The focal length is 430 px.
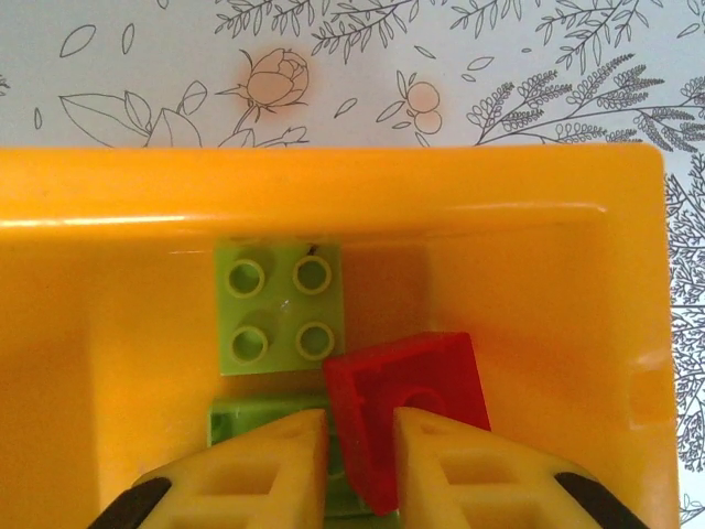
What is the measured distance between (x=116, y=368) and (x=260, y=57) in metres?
0.098

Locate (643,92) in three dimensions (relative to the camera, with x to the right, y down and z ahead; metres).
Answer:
(0.097, -0.058, 0.143)

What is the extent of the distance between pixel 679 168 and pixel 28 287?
19.2 centimetres

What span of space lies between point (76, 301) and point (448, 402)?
0.316 ft

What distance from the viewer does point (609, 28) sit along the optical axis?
14.1cm

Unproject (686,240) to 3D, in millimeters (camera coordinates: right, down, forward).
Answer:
(114, -8, 146)

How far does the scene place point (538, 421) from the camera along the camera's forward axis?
3.00 inches

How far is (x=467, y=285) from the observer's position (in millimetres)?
103

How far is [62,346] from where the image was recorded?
0.103 meters

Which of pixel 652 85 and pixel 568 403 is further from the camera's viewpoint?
pixel 652 85

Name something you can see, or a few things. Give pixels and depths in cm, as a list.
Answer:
- orange container [331,187]: 5.2 cm
- red lego [424,375]: 9.9 cm

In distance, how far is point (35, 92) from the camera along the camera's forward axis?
118 mm

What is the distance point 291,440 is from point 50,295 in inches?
2.65

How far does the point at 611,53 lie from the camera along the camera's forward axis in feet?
0.464

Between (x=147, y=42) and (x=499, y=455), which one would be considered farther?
(x=147, y=42)

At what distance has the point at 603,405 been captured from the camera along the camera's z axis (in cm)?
6.0

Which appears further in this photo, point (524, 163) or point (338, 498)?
point (338, 498)

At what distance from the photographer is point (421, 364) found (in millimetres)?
99
